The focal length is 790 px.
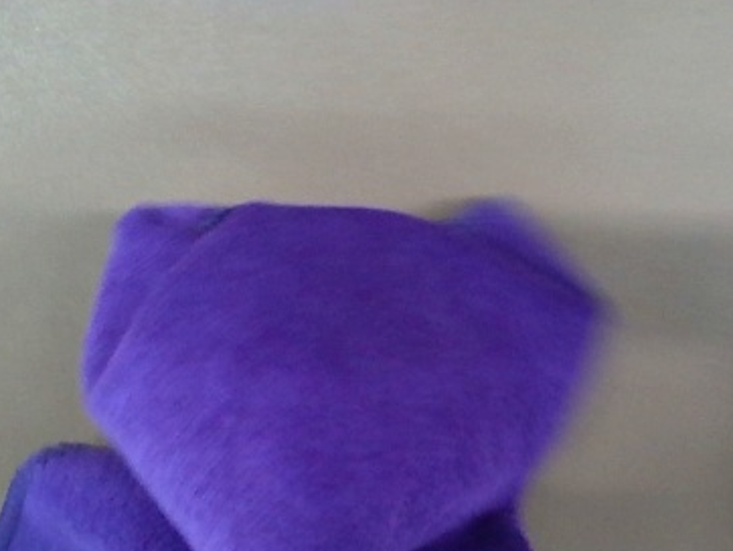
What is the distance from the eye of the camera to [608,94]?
0.20m

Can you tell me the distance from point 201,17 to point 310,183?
0.05 m

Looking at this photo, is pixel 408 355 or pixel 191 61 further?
pixel 191 61

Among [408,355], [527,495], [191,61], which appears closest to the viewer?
[408,355]

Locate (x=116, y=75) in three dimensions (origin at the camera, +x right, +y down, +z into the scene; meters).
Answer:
(-0.062, -0.050, 0.200)

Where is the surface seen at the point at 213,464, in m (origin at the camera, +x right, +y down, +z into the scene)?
(-0.029, 0.036, 0.148)

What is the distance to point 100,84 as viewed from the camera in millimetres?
200

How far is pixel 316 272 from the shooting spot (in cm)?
18.4

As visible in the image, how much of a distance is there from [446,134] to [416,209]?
0.02 meters

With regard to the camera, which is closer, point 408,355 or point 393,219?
point 408,355

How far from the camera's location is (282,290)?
0.586 ft

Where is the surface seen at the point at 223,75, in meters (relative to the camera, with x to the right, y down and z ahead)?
(-0.036, -0.049, 0.200)

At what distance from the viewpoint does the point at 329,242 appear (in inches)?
7.57

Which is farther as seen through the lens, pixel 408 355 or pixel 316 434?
pixel 408 355

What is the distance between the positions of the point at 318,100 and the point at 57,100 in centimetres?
6.6

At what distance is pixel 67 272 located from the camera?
20.9 centimetres

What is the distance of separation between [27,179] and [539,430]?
0.14m

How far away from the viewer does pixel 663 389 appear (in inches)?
8.48

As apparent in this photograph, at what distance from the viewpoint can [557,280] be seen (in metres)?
0.21

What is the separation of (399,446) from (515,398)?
39 mm

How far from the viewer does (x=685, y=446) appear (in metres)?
0.22

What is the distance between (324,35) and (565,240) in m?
0.08

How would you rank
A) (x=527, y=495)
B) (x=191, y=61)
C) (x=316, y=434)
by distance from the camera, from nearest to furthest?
(x=316, y=434), (x=191, y=61), (x=527, y=495)
